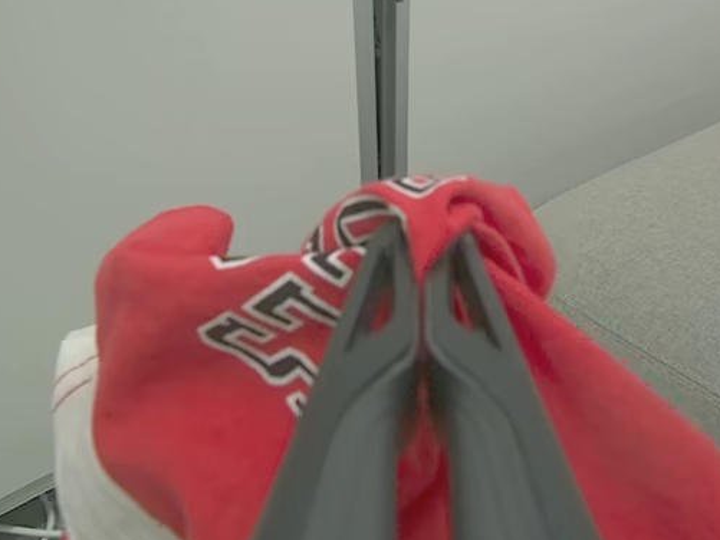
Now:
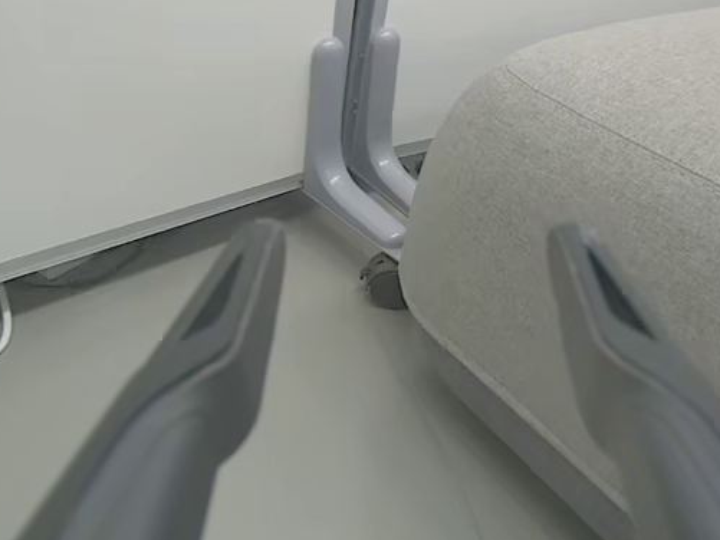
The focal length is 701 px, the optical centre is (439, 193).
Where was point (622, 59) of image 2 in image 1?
[601, 239]
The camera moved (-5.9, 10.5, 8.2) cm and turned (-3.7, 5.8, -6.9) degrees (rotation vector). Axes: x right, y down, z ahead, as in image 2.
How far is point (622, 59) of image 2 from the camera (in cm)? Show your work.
Same point in image 1: (601, 239)
Lens distortion: small
With the camera's turn undone = (601, 239) rotated by (3.7, -5.8, 6.9) degrees = (524, 208)
Parallax in y = 208 − 59 = 149 px
Pixels from centre = 208 − 193 = 15 px
Depth = (focal length × move down − pixels from centre × move ahead) ÷ parallax = (701 × 10.5 − 15 × 8.2) ÷ 149 = (7360.5 − 123) ÷ 149 = 7237.5 ÷ 149 = 48.6 cm
